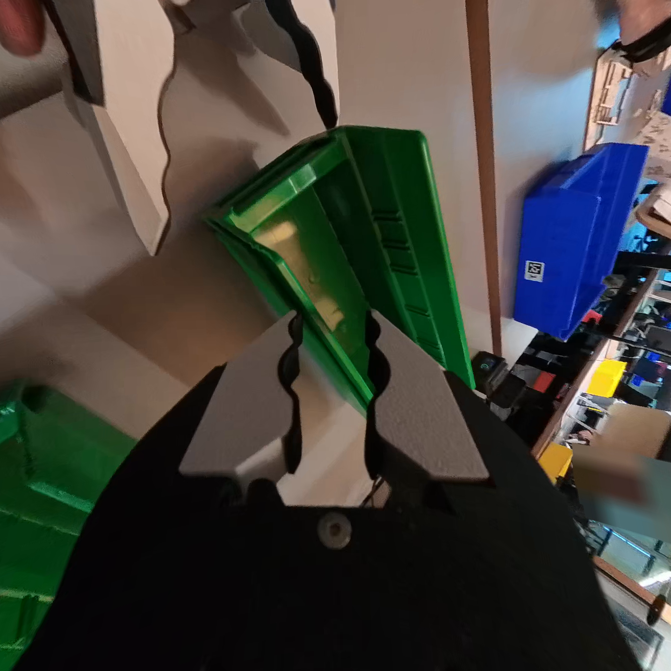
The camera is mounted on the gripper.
- Tell me the distance from the viewpoint to the spot at (455, 74). In centimetres, please. Reply in plain English.
- I'd estimate 30.6 centimeters.
- Tell me the distance from the viewpoint to the spot at (248, 33). In centimetres, please. Reply in plain English.
- I'd estimate 17.3 centimeters.
- Tell me the distance from the viewpoint to the spot at (410, 600). In centimetres, please. Reply in plain English.
- I'd estimate 4.2 centimeters.
- Tell me the distance from the viewpoint to the spot at (656, 157). In centimetres, please. Reply in plain English.
- I'd estimate 62.1 centimeters.
